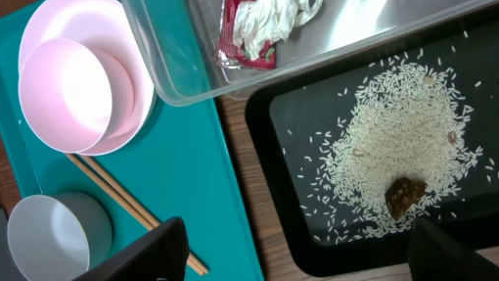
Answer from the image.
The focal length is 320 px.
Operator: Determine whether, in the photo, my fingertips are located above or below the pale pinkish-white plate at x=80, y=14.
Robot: below
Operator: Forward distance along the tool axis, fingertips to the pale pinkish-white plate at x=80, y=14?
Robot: 12.2 in
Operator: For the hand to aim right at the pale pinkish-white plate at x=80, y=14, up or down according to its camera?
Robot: up
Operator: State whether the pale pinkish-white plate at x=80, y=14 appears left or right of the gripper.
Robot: left
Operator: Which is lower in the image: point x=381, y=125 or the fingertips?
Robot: the fingertips
